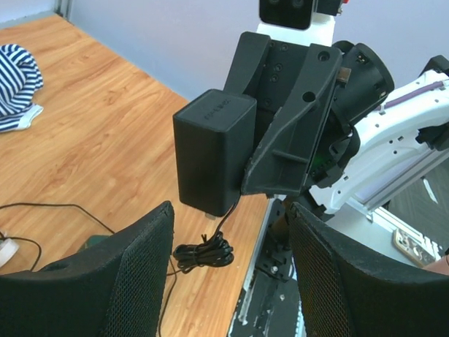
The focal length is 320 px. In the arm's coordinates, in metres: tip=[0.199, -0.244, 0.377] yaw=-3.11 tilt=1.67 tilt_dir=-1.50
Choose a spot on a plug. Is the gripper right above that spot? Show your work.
Plug: pixel (0, 252)
Spot straight below the gripper: (229, 203)
Gap right in the picture ≈ -0.161 m
Gap up in the picture ≈ 0.105 m (measured parallel to the ground, though from here the point appears below the landing spot)
Picture right, in the arm's axes = (cos(yaw), sin(yaw)) = (cos(-3.11), sin(-3.11)) = (-1.000, -0.032)
Picture up, in the arm's axes = (-sin(yaw), cos(yaw)) = (0.032, -1.000)
Move = gap right × picture right + gap up × picture up = -0.161 × (-1.000, -0.032) + 0.105 × (0.032, -1.000) = (0.164, -0.100) m
New position = tip + move = (0.199, -0.244) + (0.164, -0.100) = (0.363, -0.344) m
Length of the move = √(0.164² + (-0.100)²) = 0.192 m
Lined up (within 0.02 m)? 0.192 ≥ 0.02, so no
